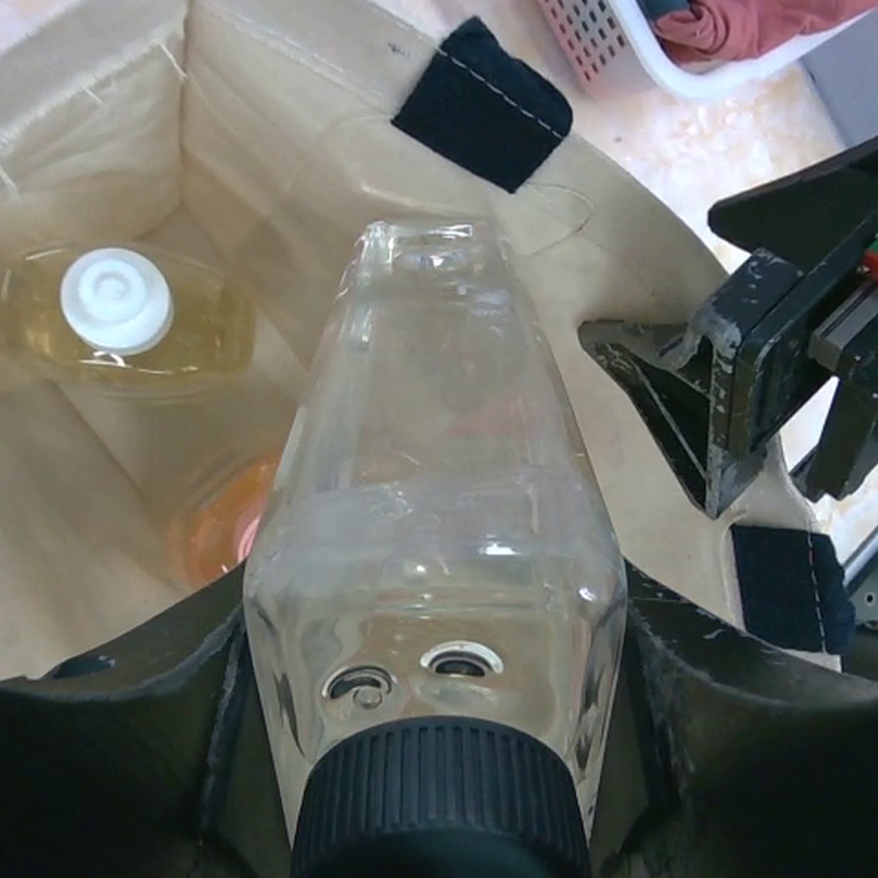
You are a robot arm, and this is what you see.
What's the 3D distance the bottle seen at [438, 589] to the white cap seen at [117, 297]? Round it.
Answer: 16 cm
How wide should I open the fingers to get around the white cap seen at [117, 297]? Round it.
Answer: 3 cm
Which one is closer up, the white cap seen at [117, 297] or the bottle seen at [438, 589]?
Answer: The bottle
